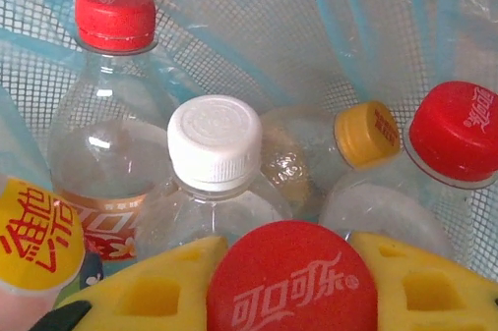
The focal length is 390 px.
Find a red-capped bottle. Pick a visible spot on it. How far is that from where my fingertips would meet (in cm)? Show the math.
Where the fingertips would meet: pixel (287, 259), depth ≈ 9.3 cm
Red-capped bottle: pixel (289, 294), depth ≈ 6.2 cm
Forward = object depth − fingertip depth = 6.2 − 9.3 = -3.1 cm
Right of the fingertips ≈ 0.0 cm
Down from the fingertips ≈ -0.6 cm
Distance = √(forward² + right² + down²) = √((-3.1)² + 0.0² + (-0.6)²) = 3.2 cm
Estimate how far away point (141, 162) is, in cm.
18.6
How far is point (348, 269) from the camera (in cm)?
6.7
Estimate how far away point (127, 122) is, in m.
0.188
